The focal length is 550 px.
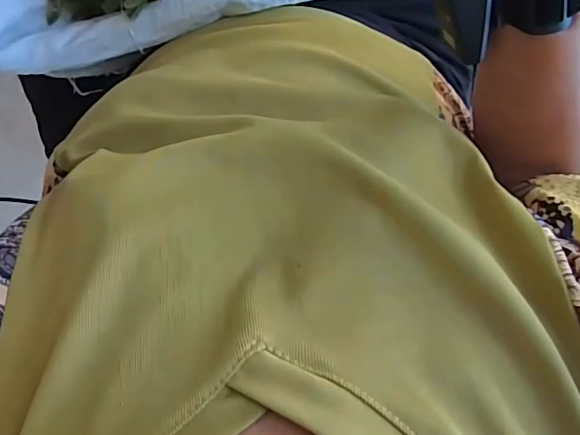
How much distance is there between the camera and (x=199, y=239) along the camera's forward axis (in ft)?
0.818

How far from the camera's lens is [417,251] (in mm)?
241

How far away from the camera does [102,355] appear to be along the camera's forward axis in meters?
0.212

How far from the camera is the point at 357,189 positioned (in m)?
0.256

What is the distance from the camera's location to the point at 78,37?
439 millimetres
